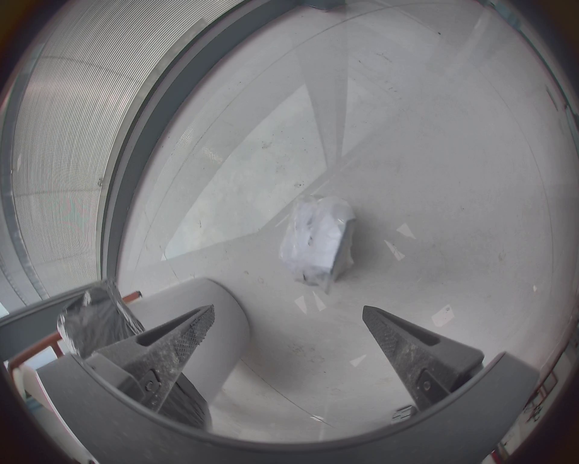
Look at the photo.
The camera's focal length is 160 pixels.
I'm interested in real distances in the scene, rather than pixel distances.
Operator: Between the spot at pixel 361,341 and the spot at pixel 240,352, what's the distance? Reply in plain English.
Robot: The segment joining the spot at pixel 361,341 and the spot at pixel 240,352 has a length of 7.8 inches.
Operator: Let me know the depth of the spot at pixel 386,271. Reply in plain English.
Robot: Relative to the camera, the spot at pixel 386,271 sits at a depth of 7.3 inches.
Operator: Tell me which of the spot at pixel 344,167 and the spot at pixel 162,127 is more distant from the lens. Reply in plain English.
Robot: Ranking the spot at pixel 344,167 and the spot at pixel 162,127 by depth, the farther comes out as the spot at pixel 162,127.
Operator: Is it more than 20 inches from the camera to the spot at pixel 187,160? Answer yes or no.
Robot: No.
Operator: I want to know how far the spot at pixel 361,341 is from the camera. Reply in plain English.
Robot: Along the camera's viewing axis, the spot at pixel 361,341 is 8.1 inches out.
